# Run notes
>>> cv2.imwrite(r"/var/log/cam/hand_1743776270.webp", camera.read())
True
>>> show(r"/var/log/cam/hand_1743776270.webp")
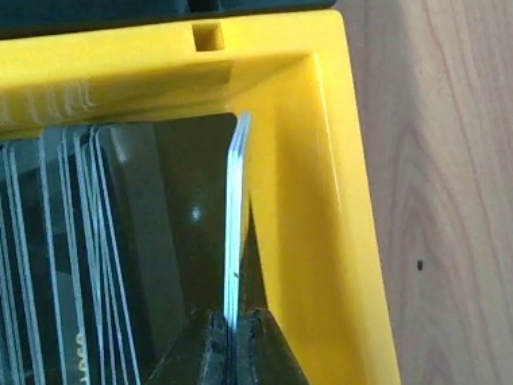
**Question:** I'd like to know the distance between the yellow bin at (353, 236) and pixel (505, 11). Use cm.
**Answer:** Around 16.9 centimetres.

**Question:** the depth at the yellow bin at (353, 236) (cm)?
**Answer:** Around 13.0 centimetres.

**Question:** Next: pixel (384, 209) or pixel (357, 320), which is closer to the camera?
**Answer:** Pixel (357, 320).

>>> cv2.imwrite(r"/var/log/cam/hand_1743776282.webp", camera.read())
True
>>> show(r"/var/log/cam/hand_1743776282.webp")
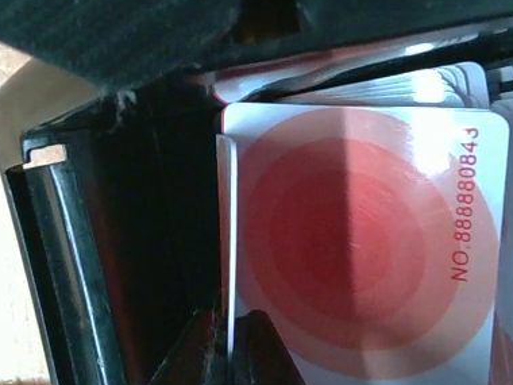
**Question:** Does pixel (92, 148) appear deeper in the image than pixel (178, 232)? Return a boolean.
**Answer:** False

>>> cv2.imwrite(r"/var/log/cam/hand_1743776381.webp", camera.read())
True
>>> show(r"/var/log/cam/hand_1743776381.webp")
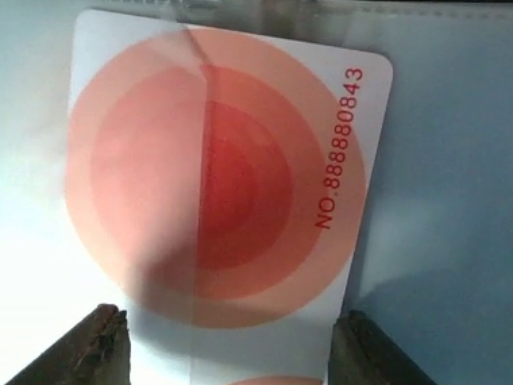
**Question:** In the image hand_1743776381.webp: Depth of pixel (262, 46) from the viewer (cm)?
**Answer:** Around 8.7 centimetres.

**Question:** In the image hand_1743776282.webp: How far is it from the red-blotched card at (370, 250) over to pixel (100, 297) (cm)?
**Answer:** Around 4.9 centimetres.

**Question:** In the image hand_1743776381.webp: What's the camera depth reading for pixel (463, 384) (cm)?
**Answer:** Around 9.5 centimetres.

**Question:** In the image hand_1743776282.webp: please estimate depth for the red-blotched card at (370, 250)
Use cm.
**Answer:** Around 9.6 centimetres.

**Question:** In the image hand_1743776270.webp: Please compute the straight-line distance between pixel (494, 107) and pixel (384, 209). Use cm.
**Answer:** Around 7.2 centimetres.

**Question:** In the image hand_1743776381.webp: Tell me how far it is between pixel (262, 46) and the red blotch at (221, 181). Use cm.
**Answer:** Around 2.5 centimetres.

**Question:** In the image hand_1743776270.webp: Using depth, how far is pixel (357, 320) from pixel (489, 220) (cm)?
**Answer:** Around 13.3 centimetres.

